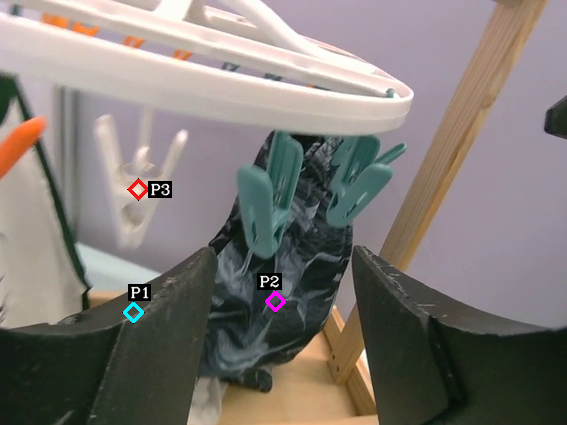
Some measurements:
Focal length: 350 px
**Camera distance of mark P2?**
32.2 centimeters

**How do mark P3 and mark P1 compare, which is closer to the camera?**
mark P1

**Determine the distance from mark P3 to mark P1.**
6.6 centimeters

